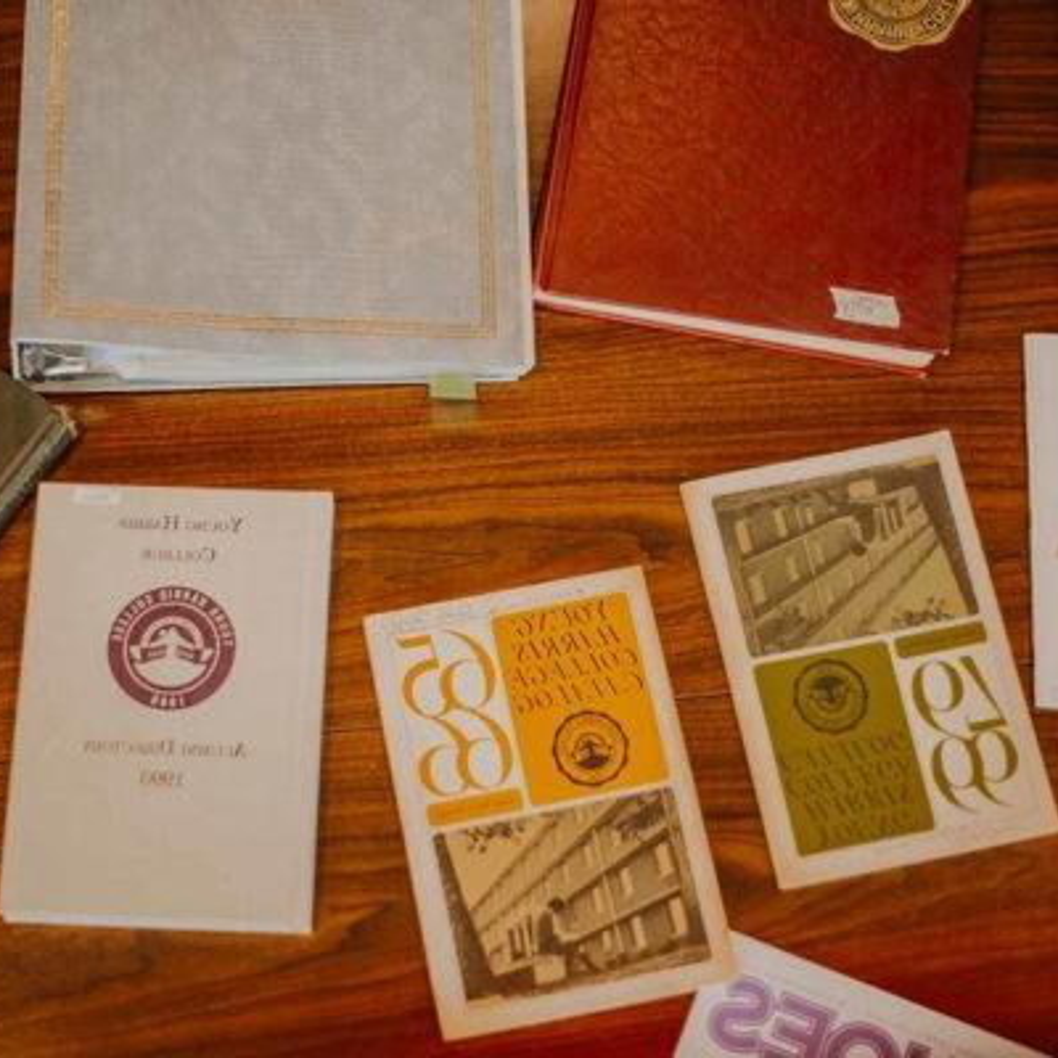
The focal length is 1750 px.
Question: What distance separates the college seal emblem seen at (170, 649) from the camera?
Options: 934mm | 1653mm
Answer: 934mm

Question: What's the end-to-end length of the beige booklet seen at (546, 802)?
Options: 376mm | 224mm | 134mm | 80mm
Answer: 224mm

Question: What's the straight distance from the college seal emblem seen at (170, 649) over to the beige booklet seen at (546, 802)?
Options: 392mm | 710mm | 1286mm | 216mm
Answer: 216mm

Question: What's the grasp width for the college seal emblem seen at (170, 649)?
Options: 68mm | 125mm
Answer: 68mm

